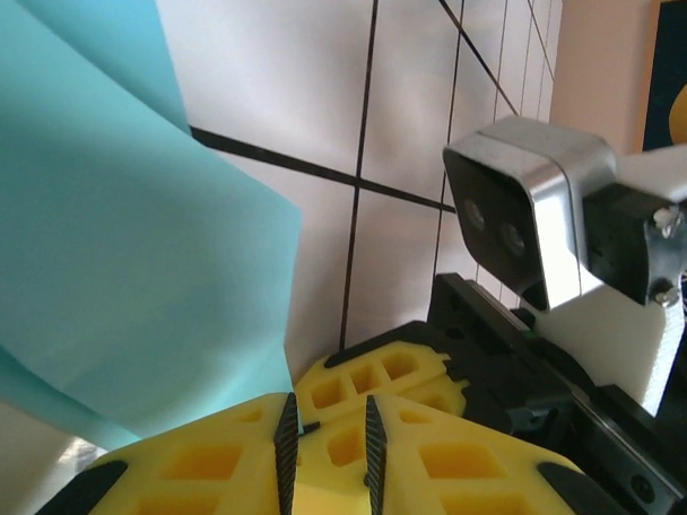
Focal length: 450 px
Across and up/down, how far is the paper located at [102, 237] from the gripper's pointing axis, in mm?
left by 45 mm / up by 36 mm
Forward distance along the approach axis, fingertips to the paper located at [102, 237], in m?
around 0.010 m
